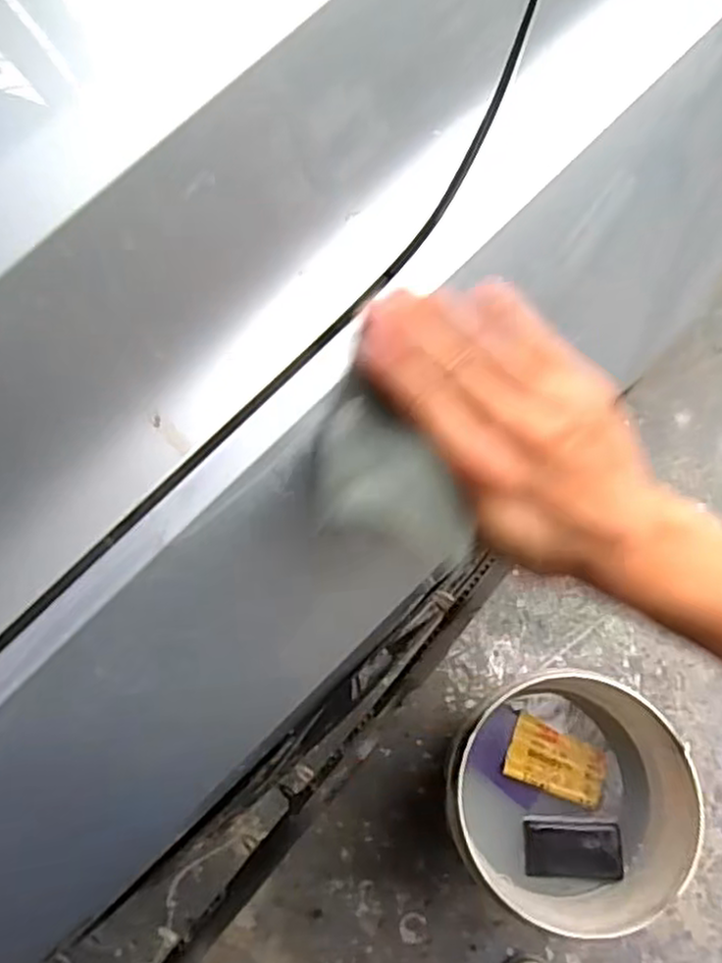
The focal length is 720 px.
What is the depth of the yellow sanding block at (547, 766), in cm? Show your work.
Opposite edges: (509, 742), (604, 781)
Real size ≈ 15.3 cm
Size in the image = √((604 - 509)² + (781 - 742)²) = 103 px
Distance = focal length × real size / size in the image = 720 × 15.3 / 103 = 107.0 cm
